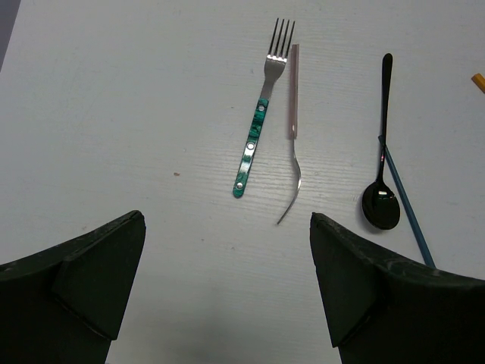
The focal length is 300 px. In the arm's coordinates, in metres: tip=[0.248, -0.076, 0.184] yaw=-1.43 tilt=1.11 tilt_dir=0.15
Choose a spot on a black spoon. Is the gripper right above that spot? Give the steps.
Black spoon: pixel (381, 210)
Where the gripper would land: (235, 236)
Offset right in the picture ≈ 0.149 m
Offset up in the picture ≈ 0.024 m
Picture right, in the arm's axes = (cos(yaw), sin(yaw)) = (cos(-1.43), sin(-1.43)) = (0.140, -0.990)
Picture up, in the arm's axes = (-sin(yaw), cos(yaw)) = (0.990, 0.140)
Move = offset right × picture right + offset up × picture up = 0.149 × (0.140, -0.990) + 0.024 × (0.990, 0.140) = (0.045, -0.144) m
Goal = tip + move = (0.248, -0.076) + (0.045, -0.144) = (0.293, -0.220) m
Length of the move = √(0.045² + (-0.144)²) = 0.151 m
Lined up (within 0.02 m)? 0.151 ≥ 0.02, so no
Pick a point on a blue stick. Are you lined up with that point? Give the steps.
Blue stick: pixel (421, 243)
Where the gripper would land: (235, 236)
Offset right in the picture ≈ 0.195 m
Offset up in the picture ≈ -0.008 m
Picture right, in the arm's axes = (cos(yaw), sin(yaw)) = (cos(-1.43), sin(-1.43)) = (0.140, -0.990)
Picture up, in the arm's axes = (-sin(yaw), cos(yaw)) = (0.990, 0.140)
Move = offset right × picture right + offset up × picture up = 0.195 × (0.140, -0.990) + (-0.008) × (0.990, 0.140) = (0.019, -0.194) m
Goal = tip + move = (0.248, -0.076) + (0.019, -0.194) = (0.267, -0.270) m
Length of the move = √(0.019² + (-0.194)²) = 0.195 m
Lined up (within 0.02 m)? 0.195 ≥ 0.02, so no
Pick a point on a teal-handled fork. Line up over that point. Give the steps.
Teal-handled fork: pixel (276, 57)
Where the gripper would land: (235, 236)
Offset right in the picture ≈ 0.050 m
Offset up in the picture ≈ 0.211 m
Picture right, in the arm's axes = (cos(yaw), sin(yaw)) = (cos(-1.43), sin(-1.43)) = (0.140, -0.990)
Picture up, in the arm's axes = (-sin(yaw), cos(yaw)) = (0.990, 0.140)
Move = offset right × picture right + offset up × picture up = 0.050 × (0.140, -0.990) + 0.211 × (0.990, 0.140) = (0.216, -0.020) m
Goal = tip + move = (0.248, -0.076) + (0.216, -0.020) = (0.464, -0.096) m
Length of the move = √(0.216² + (-0.020)²) = 0.217 m
Lined up before the move (within 0.02 m)? 0.217 ≥ 0.02, so no
